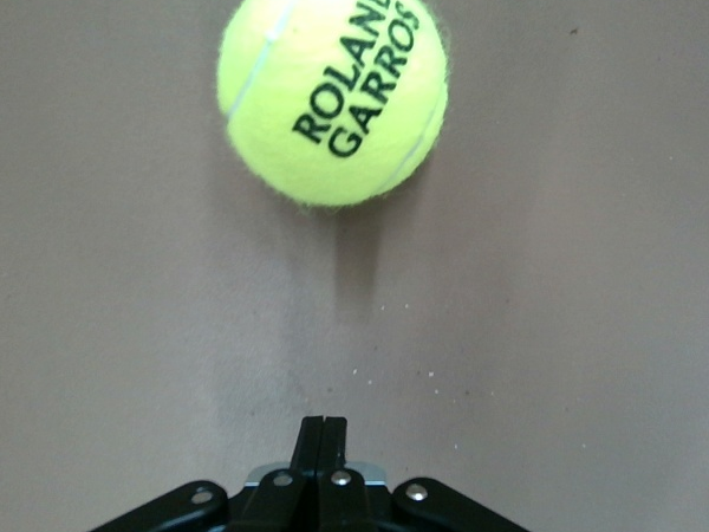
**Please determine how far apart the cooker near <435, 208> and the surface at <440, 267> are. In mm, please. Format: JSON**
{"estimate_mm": null}

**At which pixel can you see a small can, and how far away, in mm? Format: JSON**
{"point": null, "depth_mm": null}

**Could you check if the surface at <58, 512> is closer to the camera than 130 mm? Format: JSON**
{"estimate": false}

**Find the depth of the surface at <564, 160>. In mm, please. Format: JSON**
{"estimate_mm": 184}

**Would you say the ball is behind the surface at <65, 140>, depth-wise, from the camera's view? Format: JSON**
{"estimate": false}

